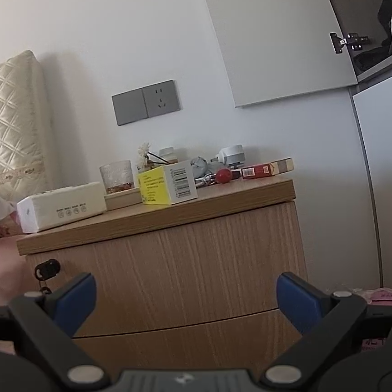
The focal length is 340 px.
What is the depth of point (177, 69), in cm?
87.3
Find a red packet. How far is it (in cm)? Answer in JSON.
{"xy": [264, 169], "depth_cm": 55.5}
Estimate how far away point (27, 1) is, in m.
0.88
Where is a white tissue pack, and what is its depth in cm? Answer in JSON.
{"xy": [61, 212], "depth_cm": 53.1}
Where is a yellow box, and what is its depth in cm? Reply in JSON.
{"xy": [167, 186], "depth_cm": 44.4}
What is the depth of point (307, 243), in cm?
89.3
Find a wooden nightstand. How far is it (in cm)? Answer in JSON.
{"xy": [180, 260], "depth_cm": 44.7}
